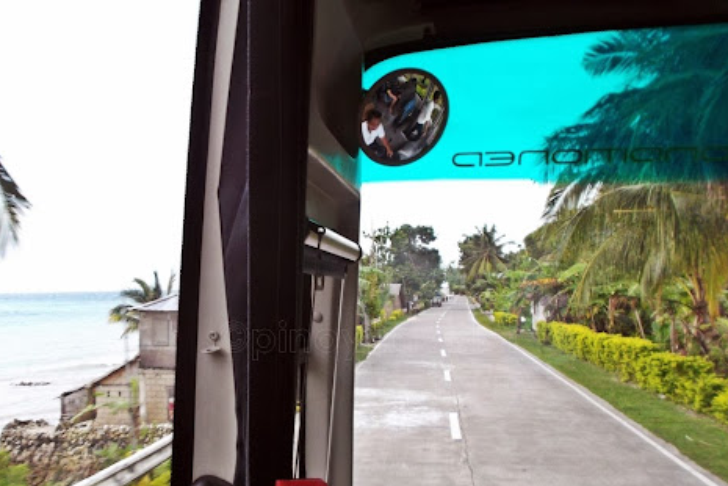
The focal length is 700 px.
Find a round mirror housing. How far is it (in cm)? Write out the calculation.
Position in the image: (403, 116)
Edges: (373, 160), (431, 74)
Apparent size = sqrt((431 - 373)**2 + (160 - 74)**2) = 104 px
Actual size ~ 20.0 cm
Distance = focal length * actual size / apparent size = 700 * 20.0 / 104 = 134.6 cm
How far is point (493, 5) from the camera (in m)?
1.38
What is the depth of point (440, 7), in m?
1.38
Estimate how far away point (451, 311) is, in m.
1.40
